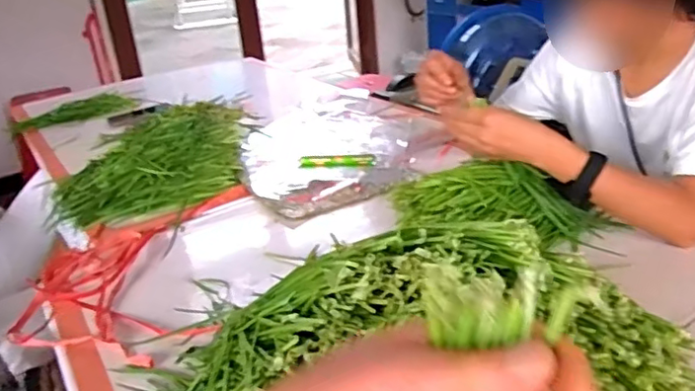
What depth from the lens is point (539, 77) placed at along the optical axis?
106.5 centimetres

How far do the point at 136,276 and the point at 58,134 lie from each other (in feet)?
2.59

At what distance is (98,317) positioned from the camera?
2.503ft

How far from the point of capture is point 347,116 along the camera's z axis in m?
1.36

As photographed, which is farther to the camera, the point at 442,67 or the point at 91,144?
the point at 91,144

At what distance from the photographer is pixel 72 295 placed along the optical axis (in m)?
0.81

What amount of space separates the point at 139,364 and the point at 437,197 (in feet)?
1.38

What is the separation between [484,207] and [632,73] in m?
0.34

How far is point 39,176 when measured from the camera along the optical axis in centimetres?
126.2

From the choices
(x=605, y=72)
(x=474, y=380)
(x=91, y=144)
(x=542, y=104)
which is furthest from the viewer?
(x=91, y=144)

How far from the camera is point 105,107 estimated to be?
5.348 ft

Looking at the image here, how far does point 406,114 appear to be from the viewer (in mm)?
1375

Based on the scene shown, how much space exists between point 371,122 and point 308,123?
137 millimetres

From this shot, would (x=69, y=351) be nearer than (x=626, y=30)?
Yes

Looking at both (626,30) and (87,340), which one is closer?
(87,340)

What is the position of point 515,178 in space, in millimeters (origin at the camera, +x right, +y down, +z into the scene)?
(233, -24, 851)

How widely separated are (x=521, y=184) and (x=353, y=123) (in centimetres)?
52.8

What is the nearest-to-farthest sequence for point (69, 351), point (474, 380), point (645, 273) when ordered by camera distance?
1. point (474, 380)
2. point (69, 351)
3. point (645, 273)

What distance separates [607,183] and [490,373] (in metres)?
0.69

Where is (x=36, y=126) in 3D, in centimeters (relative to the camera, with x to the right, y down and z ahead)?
(-78.8, -17.4, 155.4)

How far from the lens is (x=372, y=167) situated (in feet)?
3.64

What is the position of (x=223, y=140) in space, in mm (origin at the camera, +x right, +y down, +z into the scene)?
(-232, -103, 1149)

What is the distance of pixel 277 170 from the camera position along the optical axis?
3.662ft
